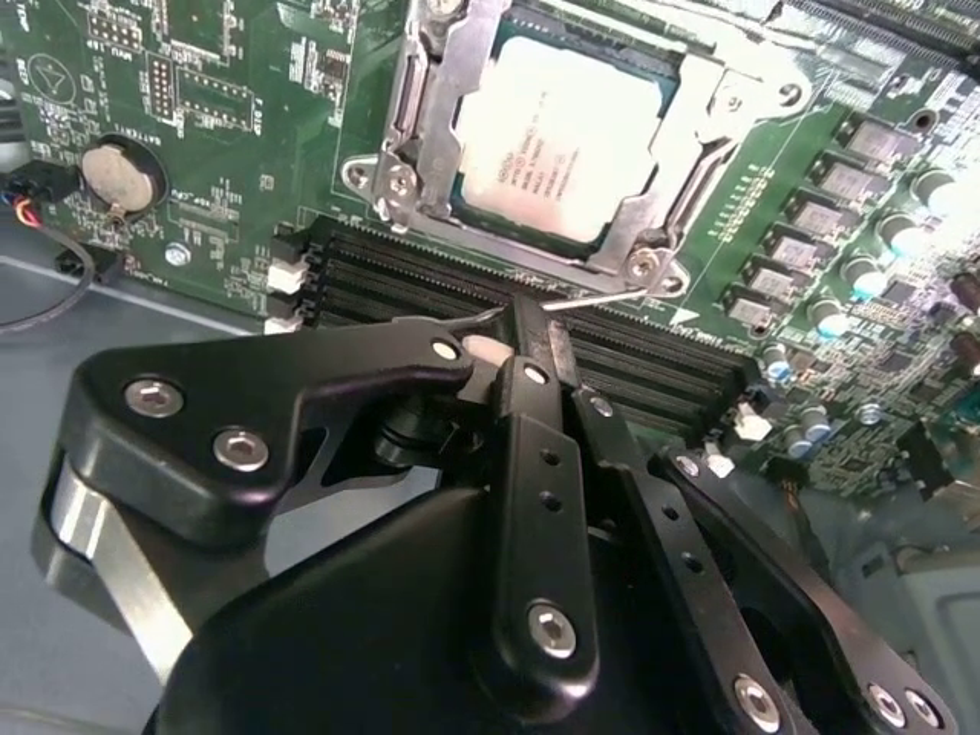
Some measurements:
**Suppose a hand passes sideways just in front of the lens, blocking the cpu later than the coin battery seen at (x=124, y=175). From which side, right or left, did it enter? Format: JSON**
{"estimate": "left"}

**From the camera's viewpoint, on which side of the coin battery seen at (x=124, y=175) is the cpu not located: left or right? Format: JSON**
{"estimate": "left"}

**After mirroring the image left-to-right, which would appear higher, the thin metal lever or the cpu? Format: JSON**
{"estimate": "the cpu"}

